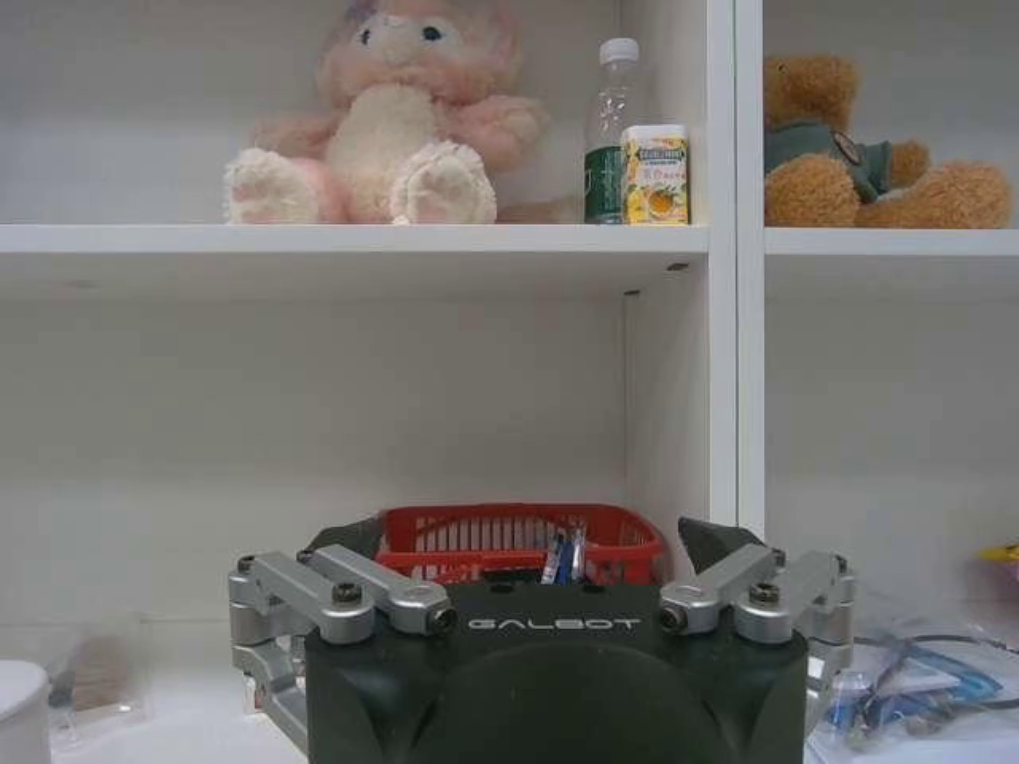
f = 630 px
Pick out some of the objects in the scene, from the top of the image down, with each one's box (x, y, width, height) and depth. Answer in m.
- pink plush toy: [226, 0, 320, 223], 0.524 m
- clear plastic bottle: [584, 38, 58, 186], 0.505 m
- brown teddy bear: [764, 56, 247, 173], 0.423 m
- yellow candy box: [621, 126, 68, 100], 0.441 m
- red plastic basket: [376, 505, 288, 79], 0.630 m
- clear plastic bag: [810, 591, 209, 171], 0.433 m
- clear plastic bag: [0, 618, 148, 133], 0.479 m

